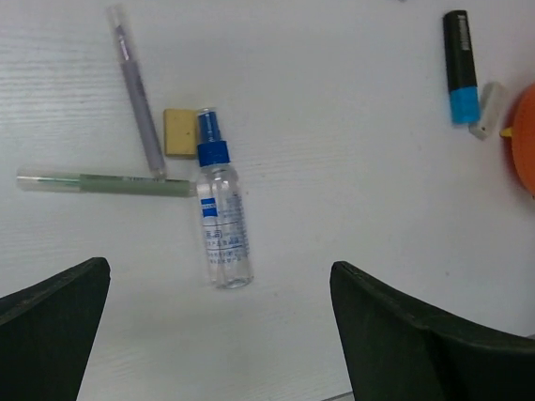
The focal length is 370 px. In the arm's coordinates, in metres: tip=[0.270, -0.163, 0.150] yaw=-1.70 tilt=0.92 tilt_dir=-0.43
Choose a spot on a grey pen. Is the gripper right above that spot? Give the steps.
Grey pen: pixel (129, 63)
Where the gripper would land: (160, 243)
Error right in the image ≈ -0.024 m
Error up in the image ≈ 0.127 m
Image right, in the arm's axes = (cos(yaw), sin(yaw)) = (cos(-1.70), sin(-1.70)) = (-0.129, -0.992)
Image up, in the arm's axes = (-sin(yaw), cos(yaw)) = (0.992, -0.129)
Move = error right × image right + error up × image up = -0.024 × (-0.129, -0.992) + 0.127 × (0.992, -0.129) = (0.129, 0.007) m
Goal = tip + move = (0.270, -0.163) + (0.129, 0.007) = (0.399, -0.156) m
Distance to move = √(0.129² + 0.007²) = 0.129 m
Lined up (within 0.02 m)? 0.129 ≥ 0.02, so no
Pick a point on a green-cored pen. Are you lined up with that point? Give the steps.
Green-cored pen: pixel (31, 178)
Where the gripper would land: (160, 243)
Error right in the image ≈ -0.087 m
Error up in the image ≈ 0.045 m
Image right, in the arm's axes = (cos(yaw), sin(yaw)) = (cos(-1.70), sin(-1.70)) = (-0.129, -0.992)
Image up, in the arm's axes = (-sin(yaw), cos(yaw)) = (0.992, -0.129)
Move = error right × image right + error up × image up = -0.087 × (-0.129, -0.992) + 0.045 × (0.992, -0.129) = (0.056, 0.080) m
Goal = tip + move = (0.270, -0.163) + (0.056, 0.080) = (0.326, -0.083) m
Distance to move = √(0.056² + 0.080²) = 0.098 m
Lined up (within 0.02 m)? 0.098 ≥ 0.02, so no
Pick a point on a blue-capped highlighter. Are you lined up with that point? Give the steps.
Blue-capped highlighter: pixel (463, 87)
Where the gripper would land: (160, 243)
Error right in the image ≈ 0.280 m
Error up in the image ≈ 0.143 m
Image right, in the arm's axes = (cos(yaw), sin(yaw)) = (cos(-1.70), sin(-1.70)) = (-0.129, -0.992)
Image up, in the arm's axes = (-sin(yaw), cos(yaw)) = (0.992, -0.129)
Move = error right × image right + error up × image up = 0.280 × (-0.129, -0.992) + 0.143 × (0.992, -0.129) = (0.106, -0.296) m
Goal = tip + move = (0.270, -0.163) + (0.106, -0.296) = (0.376, -0.459) m
Distance to move = √(0.106² + (-0.296)²) = 0.314 m
Lined up (within 0.02 m)? 0.314 ≥ 0.02, so no
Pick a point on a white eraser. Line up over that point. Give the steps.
White eraser: pixel (494, 96)
Where the gripper would land: (160, 243)
Error right in the image ≈ 0.326 m
Error up in the image ≈ 0.141 m
Image right, in the arm's axes = (cos(yaw), sin(yaw)) = (cos(-1.70), sin(-1.70)) = (-0.129, -0.992)
Image up, in the arm's axes = (-sin(yaw), cos(yaw)) = (0.992, -0.129)
Move = error right × image right + error up × image up = 0.326 × (-0.129, -0.992) + 0.141 × (0.992, -0.129) = (0.098, -0.342) m
Goal = tip + move = (0.270, -0.163) + (0.098, -0.342) = (0.368, -0.505) m
Distance to move = √(0.098² + (-0.342)²) = 0.356 m
Already lined up (within 0.02 m)? 0.356 ≥ 0.02, so no
